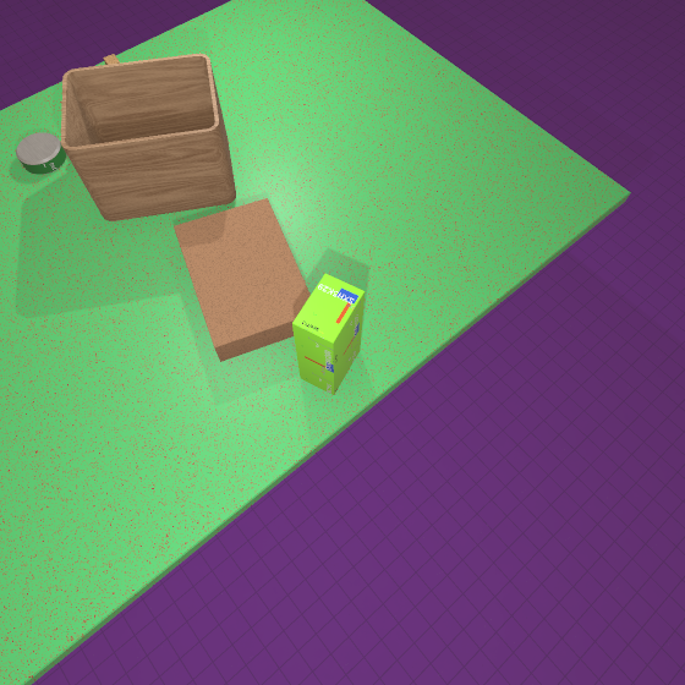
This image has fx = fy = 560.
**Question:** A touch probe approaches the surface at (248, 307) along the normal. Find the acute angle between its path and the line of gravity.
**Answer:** 0 degrees

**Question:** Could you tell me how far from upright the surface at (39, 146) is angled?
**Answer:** 90 degrees

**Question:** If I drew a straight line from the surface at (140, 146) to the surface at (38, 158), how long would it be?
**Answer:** 31 centimetres

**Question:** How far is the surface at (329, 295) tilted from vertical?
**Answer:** 90 degrees

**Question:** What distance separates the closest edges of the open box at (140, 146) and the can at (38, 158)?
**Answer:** 7 centimetres

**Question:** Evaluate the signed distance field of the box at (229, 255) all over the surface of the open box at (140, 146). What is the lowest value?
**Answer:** 6 centimetres

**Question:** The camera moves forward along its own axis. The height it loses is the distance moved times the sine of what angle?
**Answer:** 63 degrees

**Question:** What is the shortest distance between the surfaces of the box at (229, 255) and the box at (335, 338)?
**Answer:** 2 centimetres

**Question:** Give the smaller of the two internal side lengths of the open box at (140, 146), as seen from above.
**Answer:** 18 centimetres

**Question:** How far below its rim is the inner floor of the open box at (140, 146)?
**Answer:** 17 centimetres

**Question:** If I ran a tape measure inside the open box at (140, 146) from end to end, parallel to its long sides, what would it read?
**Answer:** 24 centimetres

